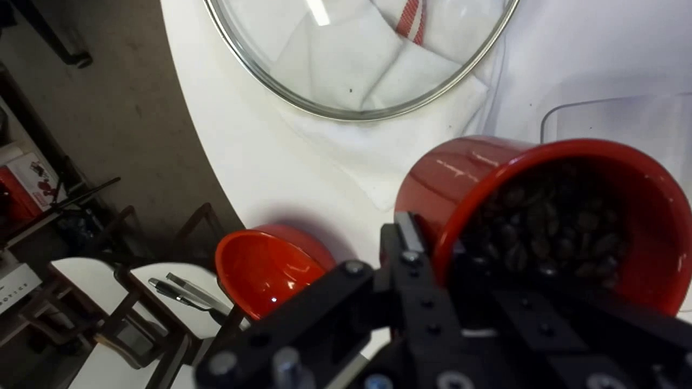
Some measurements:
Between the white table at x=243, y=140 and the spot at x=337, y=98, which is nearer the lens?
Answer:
the spot at x=337, y=98
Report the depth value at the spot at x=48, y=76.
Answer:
1.911 m
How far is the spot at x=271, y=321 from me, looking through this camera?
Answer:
0.096 m
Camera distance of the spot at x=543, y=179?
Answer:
0.172 m
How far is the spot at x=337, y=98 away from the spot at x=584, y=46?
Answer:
0.177 m
